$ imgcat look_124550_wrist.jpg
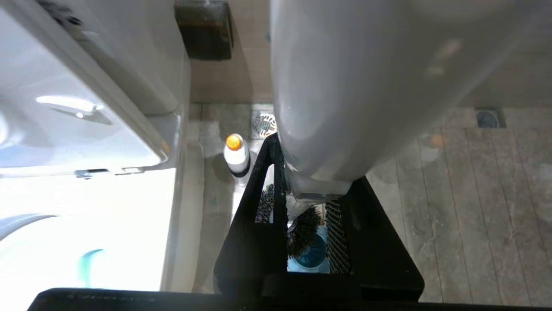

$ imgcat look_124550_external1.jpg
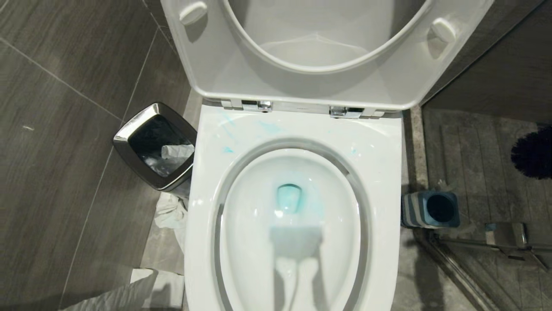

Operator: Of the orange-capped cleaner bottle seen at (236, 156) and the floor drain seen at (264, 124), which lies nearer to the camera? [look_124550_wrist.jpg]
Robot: The orange-capped cleaner bottle
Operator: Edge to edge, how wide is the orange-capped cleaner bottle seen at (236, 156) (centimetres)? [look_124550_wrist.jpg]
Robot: ~5.9 centimetres
